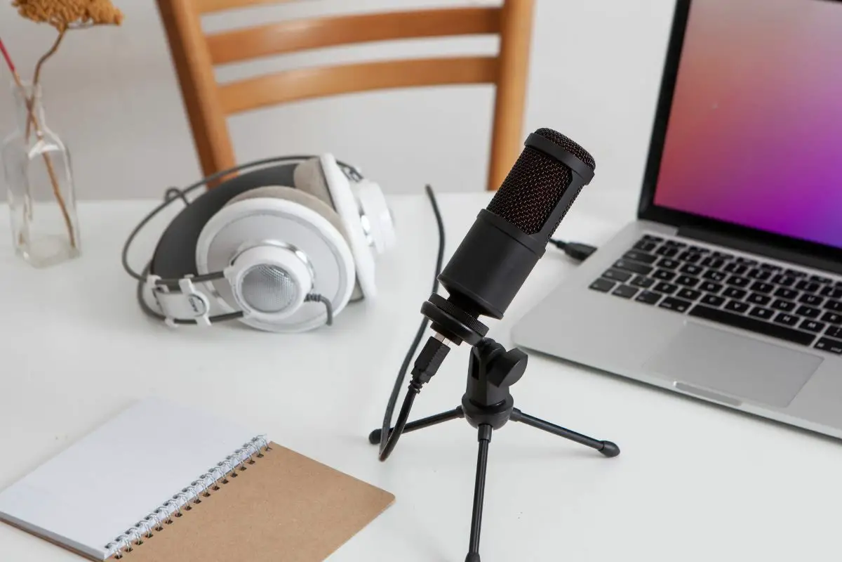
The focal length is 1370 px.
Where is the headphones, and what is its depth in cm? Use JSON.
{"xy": [266, 245], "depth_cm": 102.6}
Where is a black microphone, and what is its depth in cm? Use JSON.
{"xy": [509, 237], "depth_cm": 83.7}
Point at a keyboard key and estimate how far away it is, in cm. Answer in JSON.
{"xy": [751, 324], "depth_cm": 105.6}
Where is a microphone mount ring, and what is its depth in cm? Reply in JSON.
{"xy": [453, 321], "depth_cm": 84.6}
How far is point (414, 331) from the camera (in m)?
1.08
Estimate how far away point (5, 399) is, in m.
1.00
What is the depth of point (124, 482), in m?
0.91
